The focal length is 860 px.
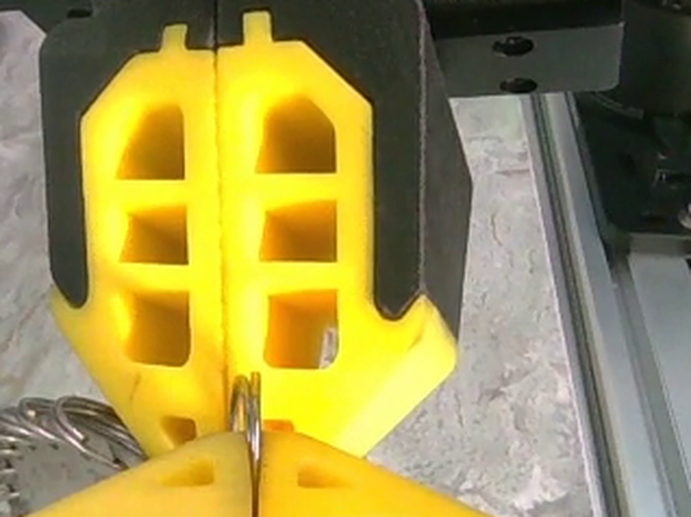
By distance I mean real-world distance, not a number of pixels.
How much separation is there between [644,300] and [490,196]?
0.07 metres

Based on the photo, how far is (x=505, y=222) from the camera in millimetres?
362

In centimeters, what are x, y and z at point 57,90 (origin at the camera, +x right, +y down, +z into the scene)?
(-3.9, -2.3, 11.0)

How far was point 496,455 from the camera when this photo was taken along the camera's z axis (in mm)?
284

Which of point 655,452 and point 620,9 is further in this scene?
point 655,452

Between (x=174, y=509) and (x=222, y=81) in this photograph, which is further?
(x=222, y=81)

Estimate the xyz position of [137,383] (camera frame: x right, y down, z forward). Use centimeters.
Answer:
(-2.7, 1.6, 11.1)

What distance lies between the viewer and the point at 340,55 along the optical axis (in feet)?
0.33

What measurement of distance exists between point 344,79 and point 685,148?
0.30 metres

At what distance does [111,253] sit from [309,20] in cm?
3.9

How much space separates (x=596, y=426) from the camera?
29.7cm

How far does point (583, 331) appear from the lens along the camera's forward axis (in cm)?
32.8

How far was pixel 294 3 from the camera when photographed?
10.3 cm

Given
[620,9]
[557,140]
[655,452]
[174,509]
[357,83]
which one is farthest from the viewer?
[557,140]

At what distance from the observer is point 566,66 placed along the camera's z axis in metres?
0.15

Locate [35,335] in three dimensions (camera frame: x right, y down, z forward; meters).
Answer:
(-0.116, 0.029, 0.313)

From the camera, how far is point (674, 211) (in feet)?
1.17

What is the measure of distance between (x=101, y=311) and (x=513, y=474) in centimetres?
19.7

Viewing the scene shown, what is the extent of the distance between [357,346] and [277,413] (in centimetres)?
1.3

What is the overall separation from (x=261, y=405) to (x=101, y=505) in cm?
3.3

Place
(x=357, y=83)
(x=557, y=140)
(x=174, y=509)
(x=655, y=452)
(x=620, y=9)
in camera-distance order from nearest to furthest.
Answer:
1. (x=174, y=509)
2. (x=357, y=83)
3. (x=620, y=9)
4. (x=655, y=452)
5. (x=557, y=140)

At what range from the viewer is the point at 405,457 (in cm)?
28.2

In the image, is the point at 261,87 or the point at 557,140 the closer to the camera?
the point at 261,87
